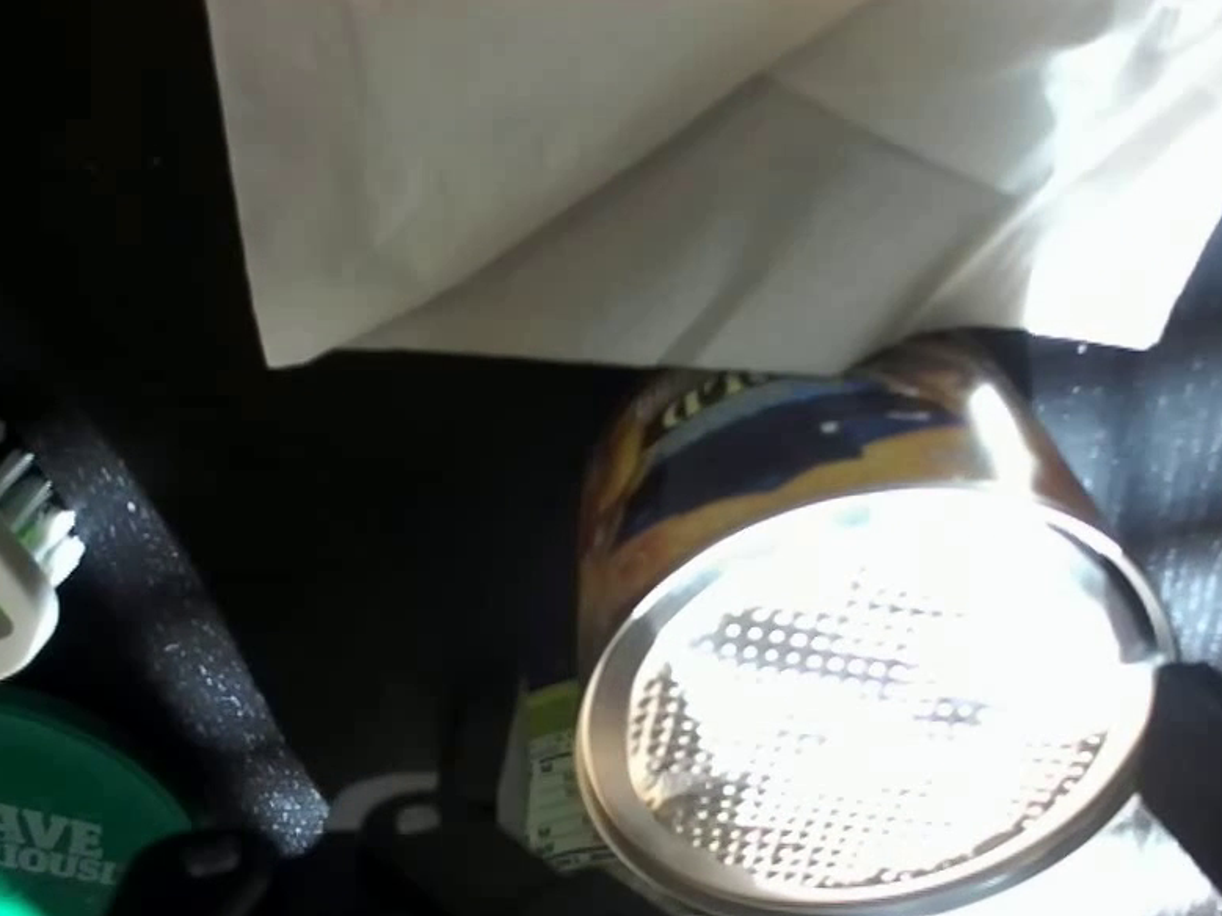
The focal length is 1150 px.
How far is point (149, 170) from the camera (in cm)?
17.5
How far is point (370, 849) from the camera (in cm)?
11.0
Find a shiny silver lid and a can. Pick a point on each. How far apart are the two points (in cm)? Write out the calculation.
Shiny silver lid: pixel (865, 701), depth ≈ 15.6 cm
Can: pixel (761, 469), depth ≈ 15.0 cm
Offset across the image ≈ 3.4 cm
Depth offset = 15.6 - 15.0 = 0.6 cm
Straight-line distance = √(offset across the image² + depth offset²) = √(3.4² + 0.6²) = 3.5 cm
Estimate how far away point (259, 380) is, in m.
0.197
